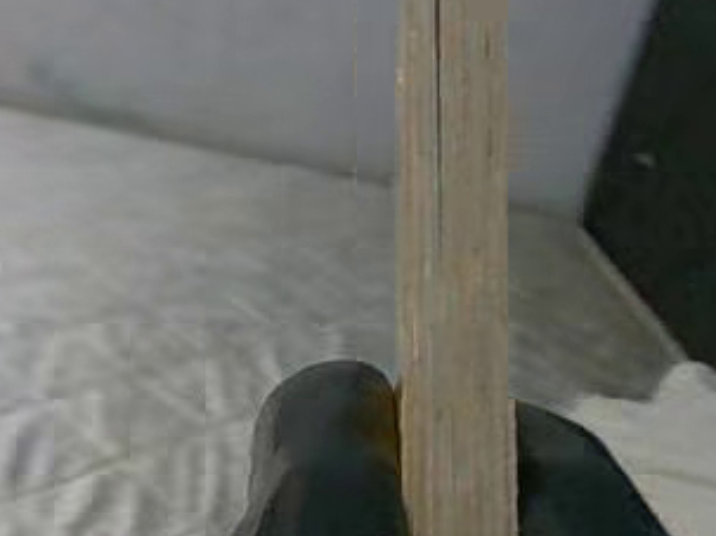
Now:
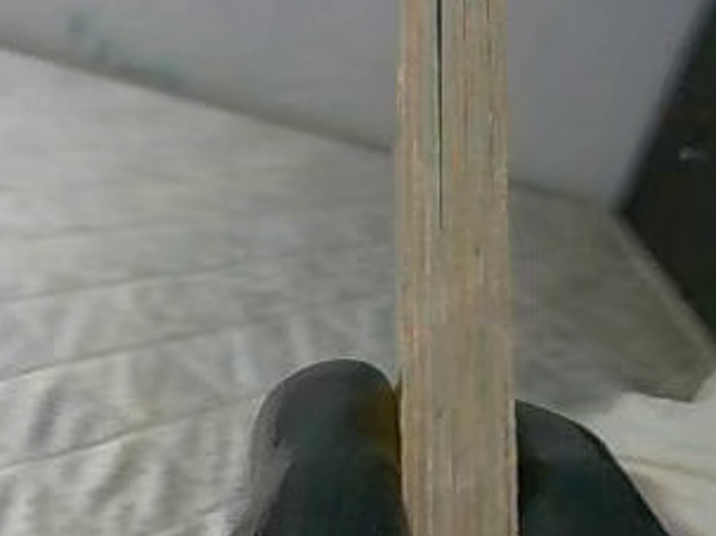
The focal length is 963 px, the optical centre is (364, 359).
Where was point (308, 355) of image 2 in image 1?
[277, 380]
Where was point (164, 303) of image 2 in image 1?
[134, 337]
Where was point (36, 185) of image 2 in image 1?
[5, 231]
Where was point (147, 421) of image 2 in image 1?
[120, 453]
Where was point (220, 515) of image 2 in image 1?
out of view
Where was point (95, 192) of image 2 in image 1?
[63, 234]
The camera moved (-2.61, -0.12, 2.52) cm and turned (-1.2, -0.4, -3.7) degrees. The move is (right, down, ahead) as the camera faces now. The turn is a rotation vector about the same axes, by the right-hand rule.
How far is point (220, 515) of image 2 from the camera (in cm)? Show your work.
Match in image 1: out of view, so can't triangulate
Depth ≈ 68.2 cm
